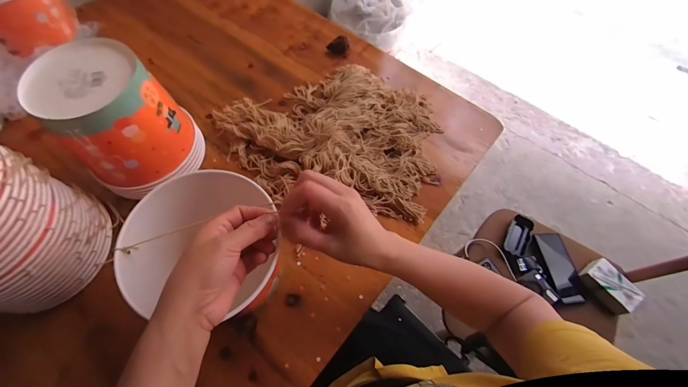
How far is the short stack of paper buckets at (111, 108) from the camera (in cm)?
43.7
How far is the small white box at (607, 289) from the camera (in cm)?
71.6
